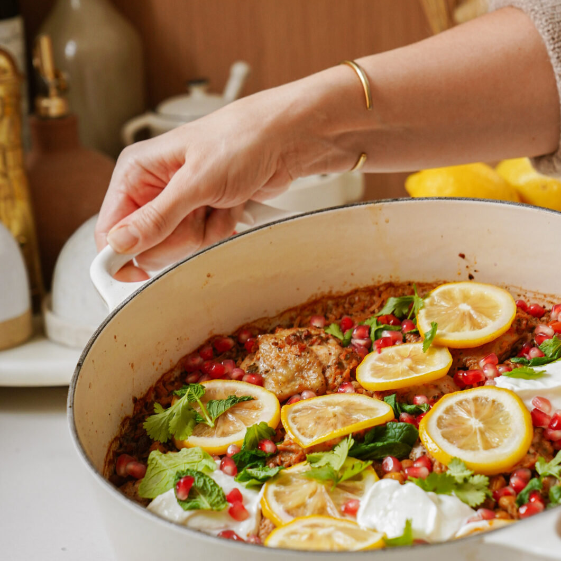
the lemon slice at x=324, y=535 overall length	0.052 m
lens-to-ceramic bottle with cork stopper at x=91, y=26 distance	1.278 m
the lemon slice at x=324, y=535–the ceramic bottle with cork stopper at x=91, y=26 distance	0.741 m
